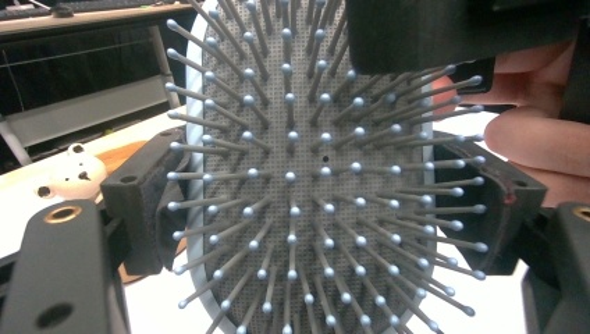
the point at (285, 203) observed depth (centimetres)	8.7
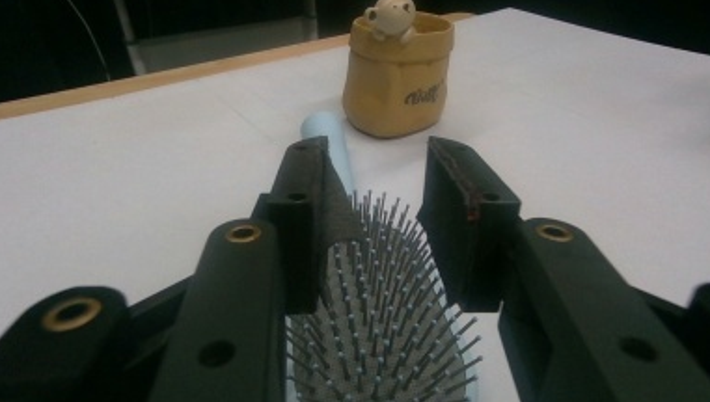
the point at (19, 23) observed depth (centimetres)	121.4
